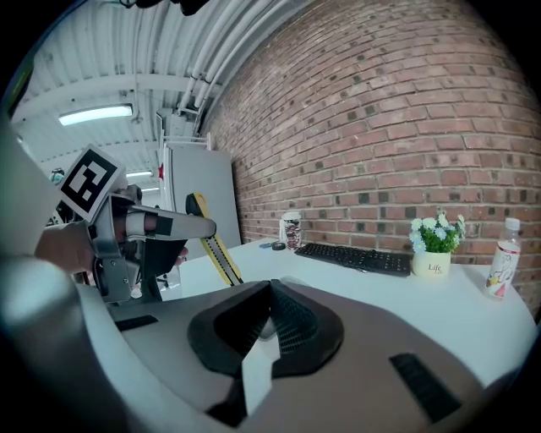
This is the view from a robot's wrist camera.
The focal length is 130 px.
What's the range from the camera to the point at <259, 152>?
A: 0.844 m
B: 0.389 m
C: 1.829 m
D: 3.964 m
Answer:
A
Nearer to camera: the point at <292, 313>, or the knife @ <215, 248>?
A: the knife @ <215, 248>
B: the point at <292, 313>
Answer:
B
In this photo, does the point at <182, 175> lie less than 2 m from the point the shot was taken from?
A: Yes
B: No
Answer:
A
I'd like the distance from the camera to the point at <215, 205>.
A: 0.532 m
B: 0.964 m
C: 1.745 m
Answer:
B
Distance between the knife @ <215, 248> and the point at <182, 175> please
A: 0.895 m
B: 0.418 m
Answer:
A
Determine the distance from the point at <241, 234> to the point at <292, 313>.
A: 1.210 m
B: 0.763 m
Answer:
A
